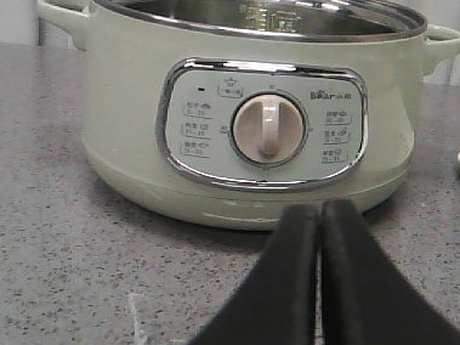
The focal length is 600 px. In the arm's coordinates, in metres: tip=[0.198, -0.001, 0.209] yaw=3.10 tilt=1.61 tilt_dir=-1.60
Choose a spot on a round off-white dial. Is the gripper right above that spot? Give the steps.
Round off-white dial: pixel (266, 130)
Spot straight below the gripper: below the picture
Error right in the picture ≈ -0.017 m
Error up in the picture ≈ 0.190 m
Picture right, in the arm's axes = (cos(yaw), sin(yaw)) = (cos(3.10), sin(3.10)) = (-0.999, 0.042)
Picture up, in the arm's axes = (-sin(yaw), cos(yaw)) = (-0.042, -0.999)
Move = error right × picture right + error up × picture up = -0.017 × (-0.999, 0.042) + 0.190 × (-0.042, -0.999) = (0.009, -0.191) m
Target = tip + move = (0.198, -0.001) + (0.009, -0.191) = (0.207, -0.192) m
Distance to move = √(0.009² + (-0.191)²) = 0.191 m
Lined up (within 0.02 m)? 0.191 ≥ 0.02, so no
